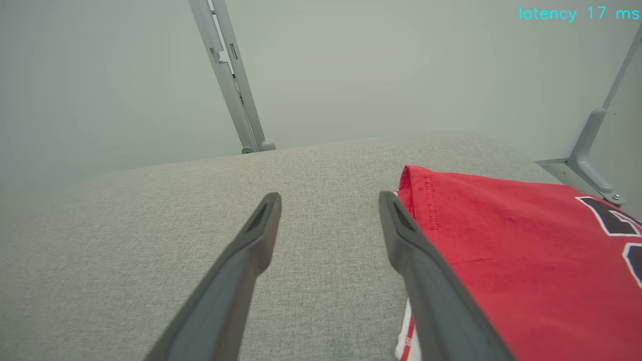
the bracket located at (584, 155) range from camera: 728 millimetres
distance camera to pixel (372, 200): 272 millimetres
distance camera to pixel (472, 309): 61 millimetres
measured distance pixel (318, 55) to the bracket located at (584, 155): 854 millimetres
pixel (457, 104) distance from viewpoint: 669 millimetres
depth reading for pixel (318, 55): 603 millimetres
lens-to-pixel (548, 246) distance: 175 millimetres
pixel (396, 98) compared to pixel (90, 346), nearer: Pixel (90, 346)
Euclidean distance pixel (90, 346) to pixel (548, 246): 352 millimetres
